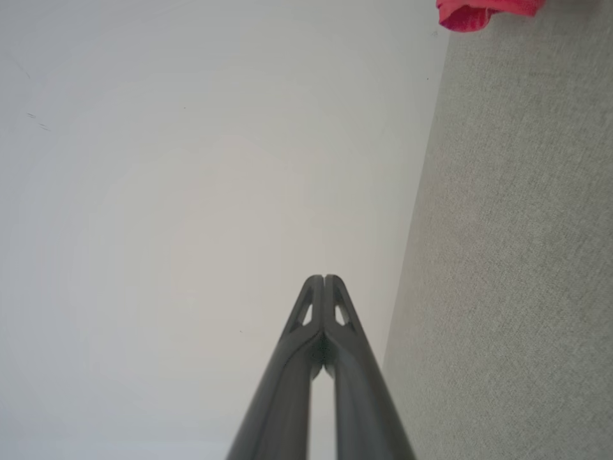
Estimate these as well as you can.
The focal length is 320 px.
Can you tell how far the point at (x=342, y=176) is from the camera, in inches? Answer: 22.9 inches
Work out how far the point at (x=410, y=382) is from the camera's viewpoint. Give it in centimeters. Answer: 38.0 centimeters
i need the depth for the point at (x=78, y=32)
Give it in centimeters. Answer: 44.4 centimeters
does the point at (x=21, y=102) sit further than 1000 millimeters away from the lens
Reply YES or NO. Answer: NO
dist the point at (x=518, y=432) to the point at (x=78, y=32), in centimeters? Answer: 66.1 centimeters
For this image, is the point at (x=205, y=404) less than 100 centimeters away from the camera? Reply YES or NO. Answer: YES
